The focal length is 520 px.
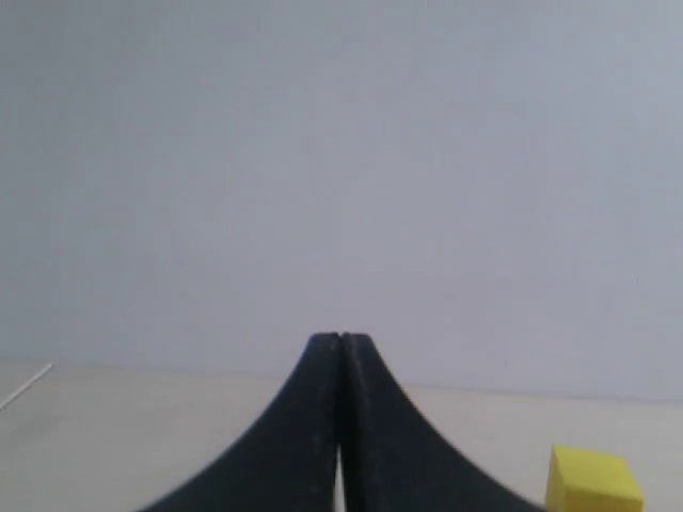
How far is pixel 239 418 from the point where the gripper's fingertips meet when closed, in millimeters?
534

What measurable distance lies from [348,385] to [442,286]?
1.994 feet

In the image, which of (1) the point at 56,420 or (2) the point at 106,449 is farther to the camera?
(1) the point at 56,420

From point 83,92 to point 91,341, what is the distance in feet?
1.059

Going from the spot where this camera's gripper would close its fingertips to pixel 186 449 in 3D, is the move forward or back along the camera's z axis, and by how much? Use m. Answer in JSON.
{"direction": "forward", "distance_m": 0.428}

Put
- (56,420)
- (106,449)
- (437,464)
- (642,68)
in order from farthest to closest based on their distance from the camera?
(642,68), (56,420), (106,449), (437,464)

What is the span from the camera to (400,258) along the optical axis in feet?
2.225

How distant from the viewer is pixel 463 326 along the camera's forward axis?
696mm

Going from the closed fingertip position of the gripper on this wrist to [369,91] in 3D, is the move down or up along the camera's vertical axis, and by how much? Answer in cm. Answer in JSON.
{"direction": "up", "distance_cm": 20.3}

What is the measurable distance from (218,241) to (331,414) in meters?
0.611

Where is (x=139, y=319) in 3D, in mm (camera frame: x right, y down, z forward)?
(-265, 115, 699)

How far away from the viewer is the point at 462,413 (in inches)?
25.61

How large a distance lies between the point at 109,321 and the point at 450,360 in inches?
17.97

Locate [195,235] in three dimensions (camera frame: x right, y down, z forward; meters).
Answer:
(-0.184, 0.004, 0.675)

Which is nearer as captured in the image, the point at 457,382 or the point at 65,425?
the point at 65,425

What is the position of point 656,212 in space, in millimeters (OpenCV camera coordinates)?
(401, -25, 671)

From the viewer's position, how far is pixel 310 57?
0.628 m

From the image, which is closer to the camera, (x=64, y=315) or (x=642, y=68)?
(x=642, y=68)

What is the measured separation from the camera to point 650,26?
2.028ft

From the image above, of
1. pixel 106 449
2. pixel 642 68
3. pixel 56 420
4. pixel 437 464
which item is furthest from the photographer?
pixel 642 68

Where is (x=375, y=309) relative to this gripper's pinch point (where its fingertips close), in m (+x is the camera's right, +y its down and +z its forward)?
(0.045, 0.070, 0.572)

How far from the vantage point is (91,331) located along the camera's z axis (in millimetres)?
703

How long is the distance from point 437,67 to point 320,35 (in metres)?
0.143

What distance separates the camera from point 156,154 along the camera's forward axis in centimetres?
65.3

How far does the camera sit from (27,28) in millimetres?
619

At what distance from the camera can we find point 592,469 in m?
0.453

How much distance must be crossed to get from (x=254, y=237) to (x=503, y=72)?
366 mm
